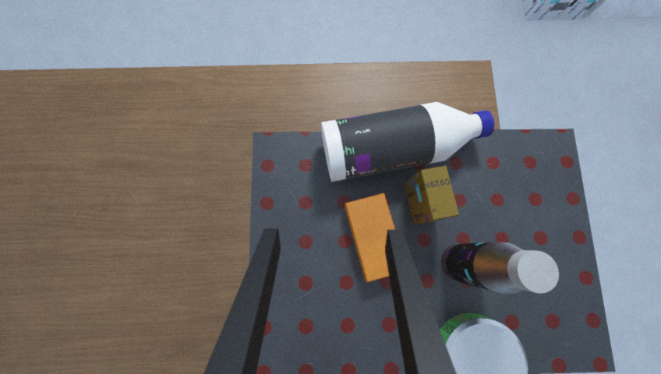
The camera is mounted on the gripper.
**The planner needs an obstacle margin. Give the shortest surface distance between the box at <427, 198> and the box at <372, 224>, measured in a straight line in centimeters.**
3 centimetres.

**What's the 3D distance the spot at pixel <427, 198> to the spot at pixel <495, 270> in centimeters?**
9 centimetres.

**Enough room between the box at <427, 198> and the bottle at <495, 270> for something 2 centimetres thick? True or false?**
True.

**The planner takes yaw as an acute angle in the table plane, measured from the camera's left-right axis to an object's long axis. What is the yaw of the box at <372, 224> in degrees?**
75°.

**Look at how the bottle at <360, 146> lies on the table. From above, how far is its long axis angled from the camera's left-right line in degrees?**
11°.

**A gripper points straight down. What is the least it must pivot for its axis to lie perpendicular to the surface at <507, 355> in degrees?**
0°.

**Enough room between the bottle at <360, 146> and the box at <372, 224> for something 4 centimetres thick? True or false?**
False.

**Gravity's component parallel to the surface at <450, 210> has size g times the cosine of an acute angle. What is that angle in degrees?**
90°.

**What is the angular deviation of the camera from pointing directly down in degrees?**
11°.

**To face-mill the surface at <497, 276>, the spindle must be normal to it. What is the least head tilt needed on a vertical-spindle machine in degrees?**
72°.

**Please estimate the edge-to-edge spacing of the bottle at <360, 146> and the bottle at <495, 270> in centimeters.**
9 centimetres.

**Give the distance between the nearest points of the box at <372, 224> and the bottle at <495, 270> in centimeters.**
5 centimetres.

